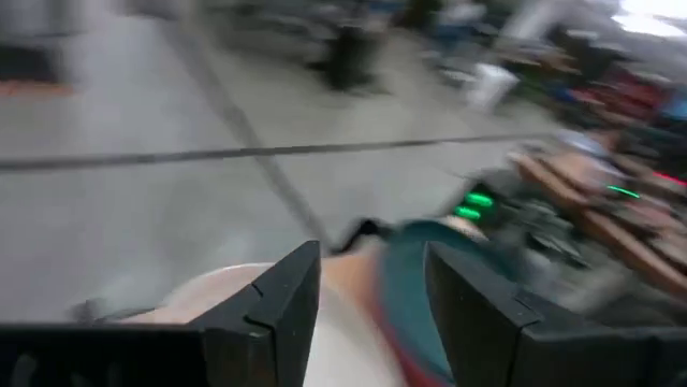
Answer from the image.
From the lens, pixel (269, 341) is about 0.055 meters away.
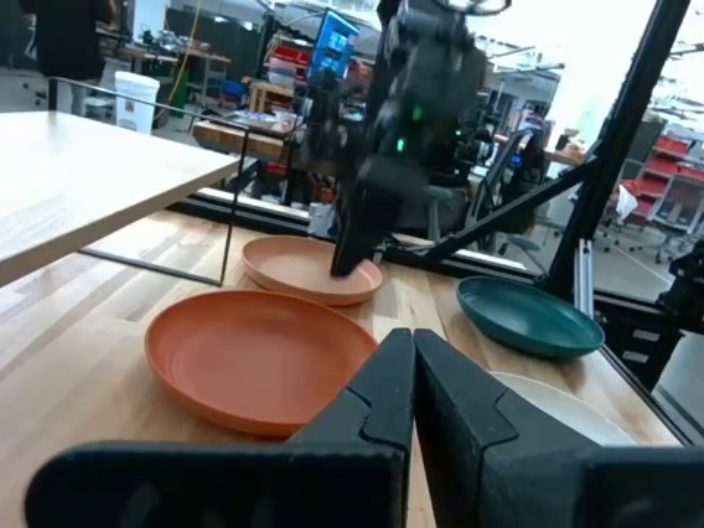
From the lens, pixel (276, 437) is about 0.337 meters away.
